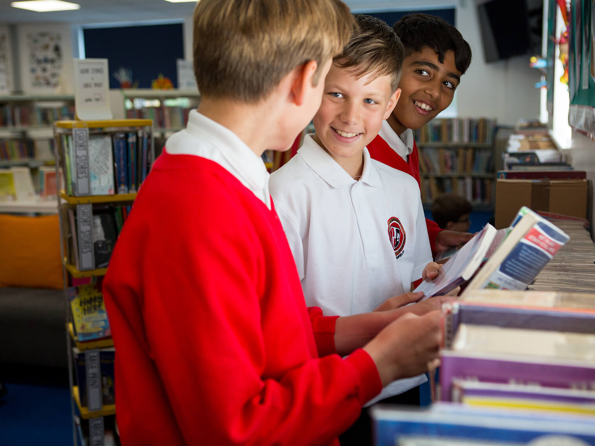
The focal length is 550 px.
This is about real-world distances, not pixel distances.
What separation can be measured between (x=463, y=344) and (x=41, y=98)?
7.40 m

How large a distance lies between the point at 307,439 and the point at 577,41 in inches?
76.7

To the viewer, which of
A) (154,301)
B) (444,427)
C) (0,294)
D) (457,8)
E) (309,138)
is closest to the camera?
(444,427)

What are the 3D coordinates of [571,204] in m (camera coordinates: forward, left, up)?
(1.90, -0.95, 0.06)

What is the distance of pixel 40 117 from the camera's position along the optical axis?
7647 millimetres

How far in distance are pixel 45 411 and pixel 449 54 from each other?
2.81m

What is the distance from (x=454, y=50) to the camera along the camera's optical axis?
1.76m

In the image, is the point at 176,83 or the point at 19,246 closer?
the point at 19,246

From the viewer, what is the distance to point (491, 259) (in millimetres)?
763

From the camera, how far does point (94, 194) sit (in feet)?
7.93

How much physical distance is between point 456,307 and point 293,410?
0.25 meters

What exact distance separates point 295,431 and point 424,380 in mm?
671

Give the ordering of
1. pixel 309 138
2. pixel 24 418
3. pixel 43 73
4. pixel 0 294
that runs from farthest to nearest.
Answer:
pixel 43 73 > pixel 0 294 > pixel 24 418 > pixel 309 138

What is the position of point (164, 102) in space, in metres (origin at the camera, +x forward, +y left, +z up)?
(7.21, 1.76, 1.58)

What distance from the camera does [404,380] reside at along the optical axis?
4.09ft

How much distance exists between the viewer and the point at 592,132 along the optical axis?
1.65 metres

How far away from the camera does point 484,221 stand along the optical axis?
7767mm

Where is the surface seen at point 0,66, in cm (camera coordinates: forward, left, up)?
(667, 363, 192)

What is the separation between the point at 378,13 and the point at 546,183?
9.15 metres

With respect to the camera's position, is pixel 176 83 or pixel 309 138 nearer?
pixel 309 138

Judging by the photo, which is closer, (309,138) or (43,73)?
(309,138)

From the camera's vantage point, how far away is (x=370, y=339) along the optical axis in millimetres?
1027

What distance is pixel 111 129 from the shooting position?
249 cm
